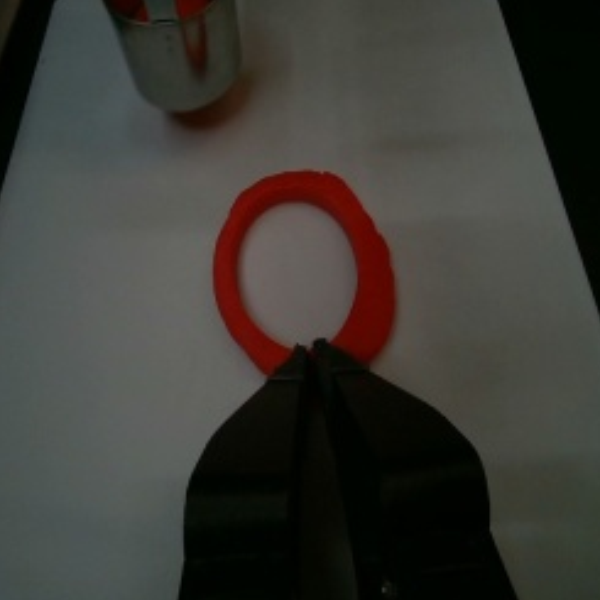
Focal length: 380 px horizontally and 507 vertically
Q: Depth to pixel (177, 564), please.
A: Pixel (177, 564) sits about 13.4 cm away.
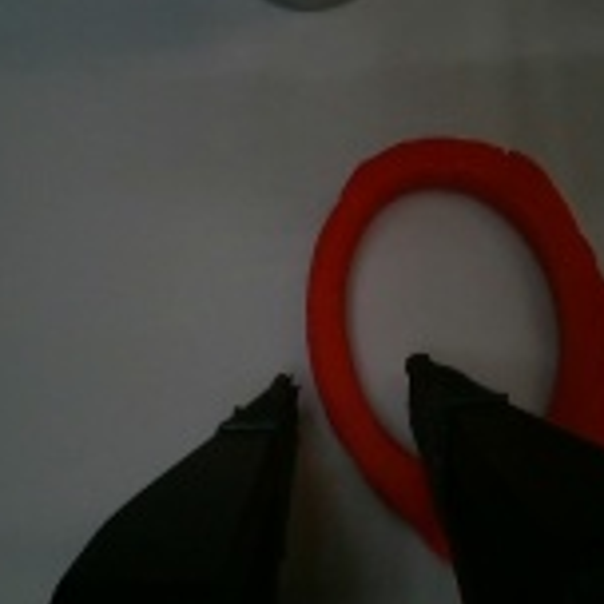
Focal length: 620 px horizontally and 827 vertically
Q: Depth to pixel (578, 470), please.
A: Pixel (578, 470) sits about 8.7 cm away.
